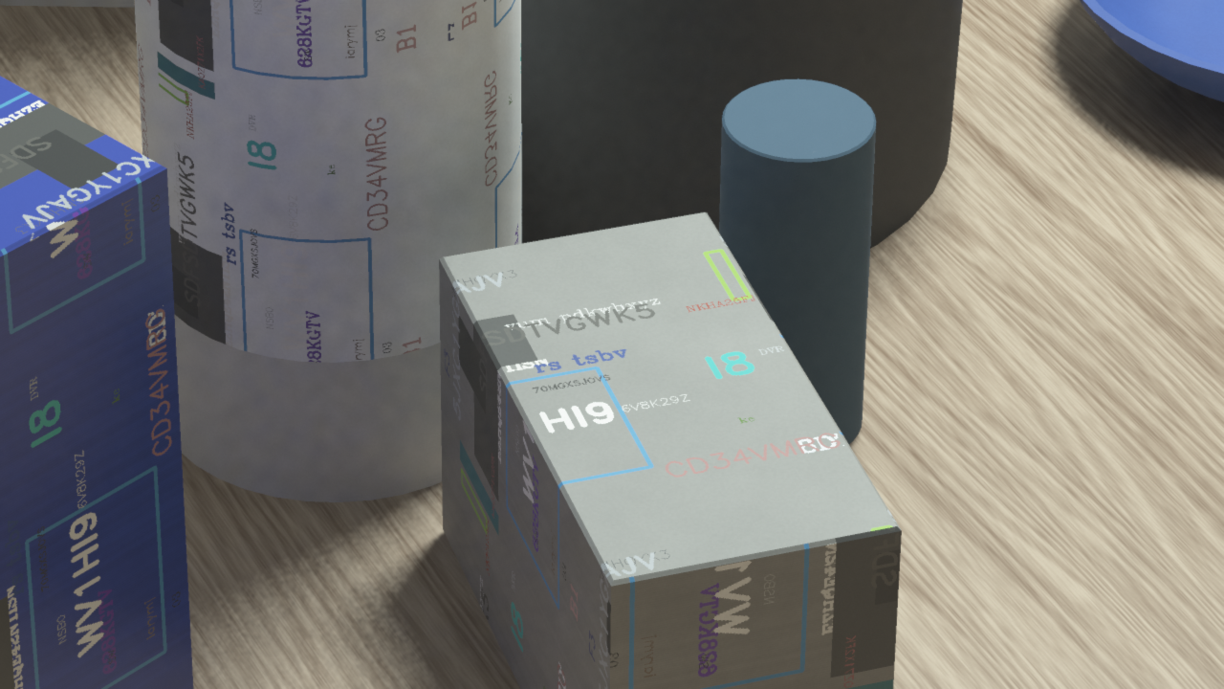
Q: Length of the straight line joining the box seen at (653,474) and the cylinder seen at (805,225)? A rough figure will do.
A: Measured in 3D, the distance from the box seen at (653,474) to the cylinder seen at (805,225) is 0.12 m.
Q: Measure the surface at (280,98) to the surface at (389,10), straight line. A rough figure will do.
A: The surface at (280,98) and the surface at (389,10) sit about 0.03 m from each other.
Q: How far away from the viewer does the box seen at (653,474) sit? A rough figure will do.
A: The box seen at (653,474) sits 1.03 m from the camera.
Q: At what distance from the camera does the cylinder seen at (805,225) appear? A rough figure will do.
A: The distance from the camera to the cylinder seen at (805,225) is 1.13 m.
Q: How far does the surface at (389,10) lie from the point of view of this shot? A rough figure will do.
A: From where the picture was taken, the surface at (389,10) is about 1.08 m away.
